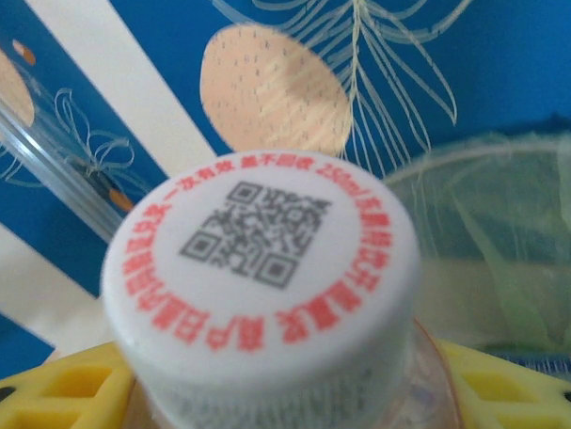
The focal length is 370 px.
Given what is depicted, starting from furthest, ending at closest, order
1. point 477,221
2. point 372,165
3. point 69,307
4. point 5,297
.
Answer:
point 69,307 > point 5,297 > point 372,165 > point 477,221

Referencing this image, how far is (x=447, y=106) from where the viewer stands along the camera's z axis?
0.960 ft

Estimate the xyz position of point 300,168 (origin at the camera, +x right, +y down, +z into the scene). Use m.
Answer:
(0.003, -0.009, 0.073)

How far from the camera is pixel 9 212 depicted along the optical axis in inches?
24.60

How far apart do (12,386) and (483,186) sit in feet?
1.053

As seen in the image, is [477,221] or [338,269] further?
[477,221]

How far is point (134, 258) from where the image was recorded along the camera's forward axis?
2.36 inches

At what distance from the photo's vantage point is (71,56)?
44.8 cm

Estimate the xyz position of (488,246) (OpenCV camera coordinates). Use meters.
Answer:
(0.189, 0.029, 0.342)

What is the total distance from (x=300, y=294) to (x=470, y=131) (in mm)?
297

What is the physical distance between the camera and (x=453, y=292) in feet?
1.280

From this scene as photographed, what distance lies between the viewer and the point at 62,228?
0.691 meters

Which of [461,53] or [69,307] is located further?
[69,307]

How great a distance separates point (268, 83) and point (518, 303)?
0.337m

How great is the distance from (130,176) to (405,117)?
0.460 meters

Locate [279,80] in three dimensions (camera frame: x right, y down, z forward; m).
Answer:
(-0.005, -0.125, 0.344)

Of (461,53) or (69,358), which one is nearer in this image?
(69,358)

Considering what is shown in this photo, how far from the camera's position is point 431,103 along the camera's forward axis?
296 millimetres

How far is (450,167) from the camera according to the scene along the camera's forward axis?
30.2 centimetres

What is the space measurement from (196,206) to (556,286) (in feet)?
1.259

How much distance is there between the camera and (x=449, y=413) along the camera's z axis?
0.066 metres

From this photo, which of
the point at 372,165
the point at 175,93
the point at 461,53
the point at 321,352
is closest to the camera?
the point at 321,352
